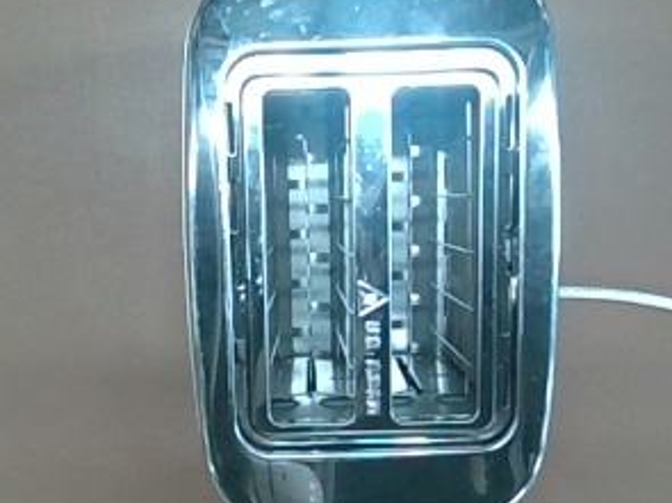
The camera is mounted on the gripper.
### How far away does the toaster at (370, 244) sit from the point where this was shot? (Unit: cm)
About 36.8 cm.

### Measure the spot at (418, 51) to the spot at (511, 221), straight line. (Unit: cm)
About 7.9 cm.

### what is distance of the spot at (235, 28) to the camera
(Unit: cm)
About 36.0 cm.

